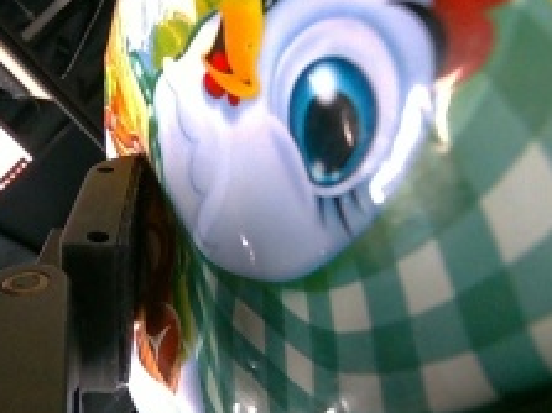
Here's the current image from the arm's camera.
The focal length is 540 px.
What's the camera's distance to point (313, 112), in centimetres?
6.6 cm.

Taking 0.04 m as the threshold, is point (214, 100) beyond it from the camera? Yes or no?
Yes

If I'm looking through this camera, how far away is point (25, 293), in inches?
Depth: 2.8 in.

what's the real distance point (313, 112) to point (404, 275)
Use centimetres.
roughly 2.2 cm

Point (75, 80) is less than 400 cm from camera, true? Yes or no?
Yes

